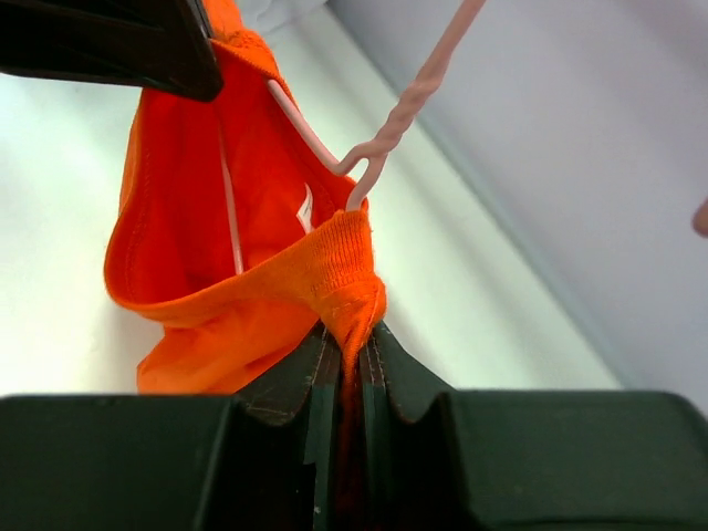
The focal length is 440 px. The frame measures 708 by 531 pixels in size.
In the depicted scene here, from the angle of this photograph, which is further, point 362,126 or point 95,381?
point 362,126

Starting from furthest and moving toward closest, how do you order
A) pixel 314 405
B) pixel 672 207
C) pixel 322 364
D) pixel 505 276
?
pixel 505 276 > pixel 672 207 > pixel 322 364 > pixel 314 405

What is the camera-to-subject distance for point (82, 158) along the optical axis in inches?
18.05

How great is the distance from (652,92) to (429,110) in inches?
12.12

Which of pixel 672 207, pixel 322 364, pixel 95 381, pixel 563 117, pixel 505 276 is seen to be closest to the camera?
pixel 322 364

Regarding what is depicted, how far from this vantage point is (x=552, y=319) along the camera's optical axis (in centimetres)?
58.0

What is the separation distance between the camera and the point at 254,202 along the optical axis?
0.703 ft

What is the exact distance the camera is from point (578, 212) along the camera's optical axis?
0.562 metres

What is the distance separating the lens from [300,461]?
61mm

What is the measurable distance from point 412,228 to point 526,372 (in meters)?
0.226

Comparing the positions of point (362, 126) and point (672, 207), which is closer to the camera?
point (672, 207)

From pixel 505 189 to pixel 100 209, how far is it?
1.707ft

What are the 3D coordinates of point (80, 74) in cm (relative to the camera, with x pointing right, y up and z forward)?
(-8.1, 5.7, 12.9)

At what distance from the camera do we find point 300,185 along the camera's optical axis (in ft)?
0.665

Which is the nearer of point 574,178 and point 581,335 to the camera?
point 574,178

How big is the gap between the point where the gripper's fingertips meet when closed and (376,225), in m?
0.409

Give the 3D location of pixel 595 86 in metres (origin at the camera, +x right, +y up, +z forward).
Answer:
(0.278, 0.200, 0.488)

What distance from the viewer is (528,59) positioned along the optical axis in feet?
1.751

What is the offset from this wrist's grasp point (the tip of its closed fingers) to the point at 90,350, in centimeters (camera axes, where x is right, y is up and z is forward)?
(-22.9, -5.5, 23.1)

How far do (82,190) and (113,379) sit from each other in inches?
7.89

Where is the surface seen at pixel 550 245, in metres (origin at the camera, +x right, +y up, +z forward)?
(0.282, 0.026, 0.612)

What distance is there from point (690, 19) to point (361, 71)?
1.356 feet

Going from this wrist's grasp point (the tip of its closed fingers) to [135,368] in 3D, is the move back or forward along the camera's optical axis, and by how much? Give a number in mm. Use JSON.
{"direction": "forward", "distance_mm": 236}

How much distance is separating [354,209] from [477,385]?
434 mm

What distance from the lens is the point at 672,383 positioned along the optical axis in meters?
0.551

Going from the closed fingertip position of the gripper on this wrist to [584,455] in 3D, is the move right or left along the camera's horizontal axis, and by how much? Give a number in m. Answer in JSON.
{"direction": "right", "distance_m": 0.016}

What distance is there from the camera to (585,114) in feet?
1.664
